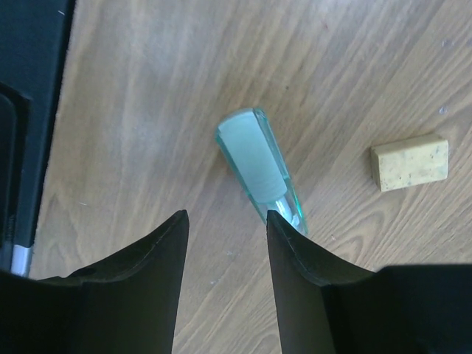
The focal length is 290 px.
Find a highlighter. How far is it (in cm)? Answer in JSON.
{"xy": [254, 158], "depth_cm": 14.4}
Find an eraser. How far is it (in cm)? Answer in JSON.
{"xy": [409, 162], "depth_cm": 14.0}
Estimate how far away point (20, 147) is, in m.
0.163
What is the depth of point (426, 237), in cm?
17.6
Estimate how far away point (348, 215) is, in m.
0.172
